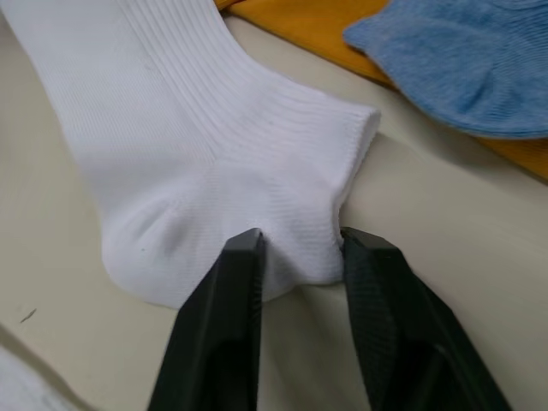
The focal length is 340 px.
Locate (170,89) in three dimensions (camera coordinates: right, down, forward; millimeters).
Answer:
(-42, -46, 134)

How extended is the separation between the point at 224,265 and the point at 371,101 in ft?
0.283

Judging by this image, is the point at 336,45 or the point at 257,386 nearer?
the point at 257,386

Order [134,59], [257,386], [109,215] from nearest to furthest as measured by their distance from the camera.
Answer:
[257,386] < [109,215] < [134,59]

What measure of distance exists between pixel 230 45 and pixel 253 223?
8.2 cm

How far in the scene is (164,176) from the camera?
11.9 centimetres

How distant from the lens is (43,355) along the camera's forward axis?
0.346 feet

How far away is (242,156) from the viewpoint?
0.116 metres

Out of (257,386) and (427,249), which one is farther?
(427,249)

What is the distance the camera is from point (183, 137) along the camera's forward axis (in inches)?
4.88

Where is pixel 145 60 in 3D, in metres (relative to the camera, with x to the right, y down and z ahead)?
(-0.055, -0.061, 0.141)

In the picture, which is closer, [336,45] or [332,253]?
[332,253]

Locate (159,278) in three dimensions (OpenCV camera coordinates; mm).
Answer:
(-36, 23, 105)

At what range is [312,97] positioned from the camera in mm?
119

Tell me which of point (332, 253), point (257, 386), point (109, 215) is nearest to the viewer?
point (257, 386)

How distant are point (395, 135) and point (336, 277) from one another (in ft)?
0.180

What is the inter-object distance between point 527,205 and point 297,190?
0.071 m

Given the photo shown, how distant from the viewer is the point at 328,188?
0.100 meters

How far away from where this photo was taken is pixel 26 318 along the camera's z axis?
0.112 metres

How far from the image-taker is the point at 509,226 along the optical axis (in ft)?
0.326

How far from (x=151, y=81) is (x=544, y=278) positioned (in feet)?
0.497

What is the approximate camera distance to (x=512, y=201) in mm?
102

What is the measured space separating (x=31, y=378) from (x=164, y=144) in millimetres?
87
